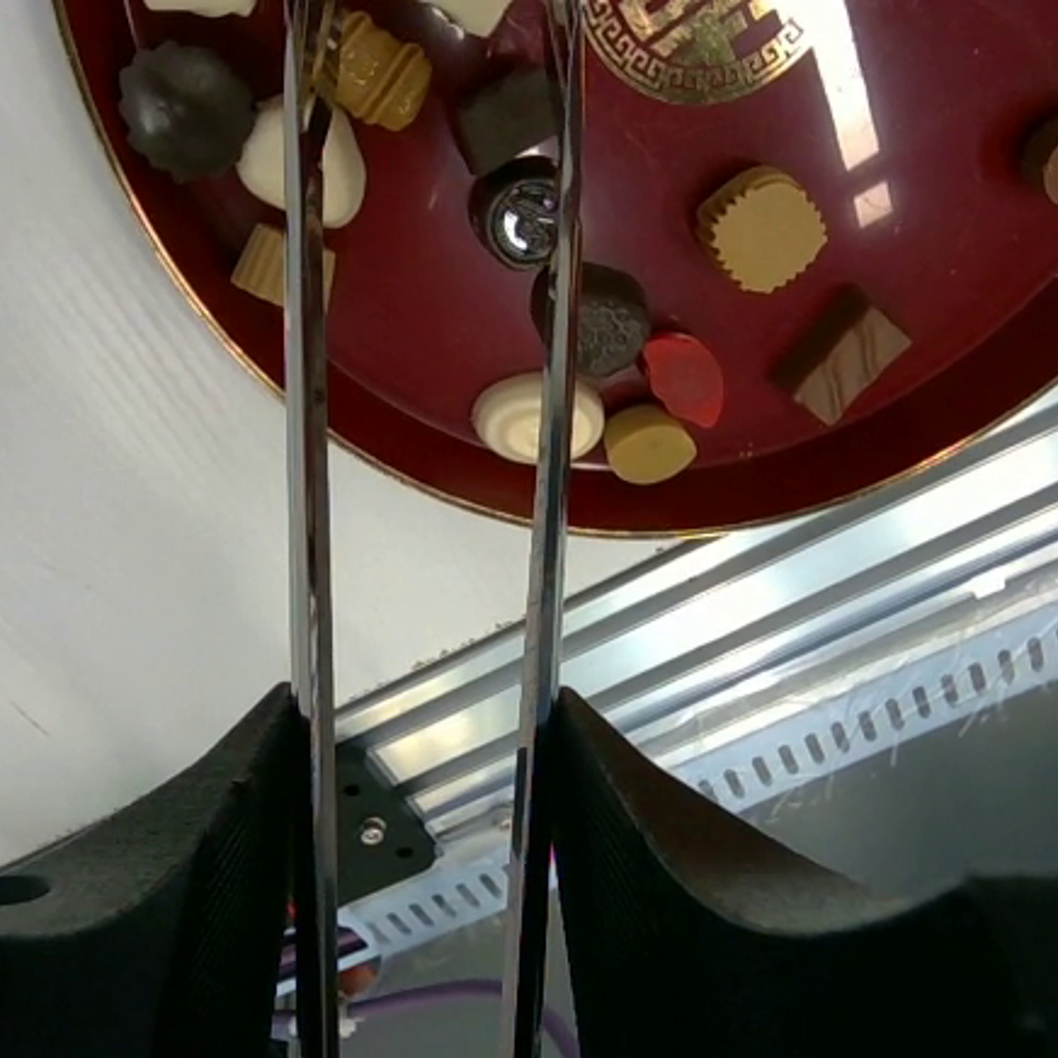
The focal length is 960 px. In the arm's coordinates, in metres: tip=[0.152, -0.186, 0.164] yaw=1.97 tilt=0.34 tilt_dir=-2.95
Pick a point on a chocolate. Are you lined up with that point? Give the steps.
Chocolate: at (185, 107)
Going straight down, the gripper lands at: (389, 385)
Offset right in the picture ≈ -0.046 m
Offset up in the picture ≈ 0.075 m
Picture right, in the arm's axes = (cos(yaw), sin(yaw)) = (cos(1.97), sin(1.97)) = (-0.389, 0.921)
Picture up, in the arm's axes = (-sin(yaw), cos(yaw)) = (-0.921, -0.389)
Move = offset right × picture right + offset up × picture up = -0.046 × (-0.389, 0.921) + 0.075 × (-0.921, -0.389) = (-0.051, -0.072) m
Target = tip + move = (0.152, -0.186) + (-0.051, -0.072) = (0.101, -0.258) m
Distance to move = √((-0.051)² + (-0.072)²) = 0.088 m
Lined up (within 0.02 m)? 0.088 ≥ 0.02, so no
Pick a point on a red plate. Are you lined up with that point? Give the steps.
Red plate: at (918, 95)
Going straight down, the gripper lands at: (389, 385)
Offset right in the picture ≈ 0.138 m
Offset up in the picture ≈ 0.076 m
Picture right, in the arm's axes = (cos(yaw), sin(yaw)) = (cos(1.97), sin(1.97)) = (-0.389, 0.921)
Picture up, in the arm's axes = (-sin(yaw), cos(yaw)) = (-0.921, -0.389)
Move = offset right × picture right + offset up × picture up = 0.138 × (-0.389, 0.921) + 0.076 × (-0.921, -0.389) = (-0.124, 0.098) m
Target = tip + move = (0.152, -0.186) + (-0.124, 0.098) = (0.028, -0.088) m
Distance to move = √((-0.124)² + 0.098²) = 0.158 m
Lined up (within 0.02 m)? 0.158 ≥ 0.02, so no
